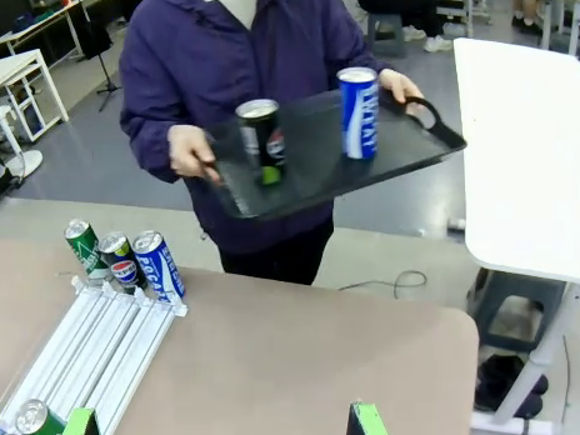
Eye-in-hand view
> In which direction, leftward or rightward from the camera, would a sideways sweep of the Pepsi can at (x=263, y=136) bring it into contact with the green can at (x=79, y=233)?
leftward
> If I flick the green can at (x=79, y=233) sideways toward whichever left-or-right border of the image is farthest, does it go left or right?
right
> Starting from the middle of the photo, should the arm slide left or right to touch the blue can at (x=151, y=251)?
left
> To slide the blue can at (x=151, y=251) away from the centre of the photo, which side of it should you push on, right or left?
right
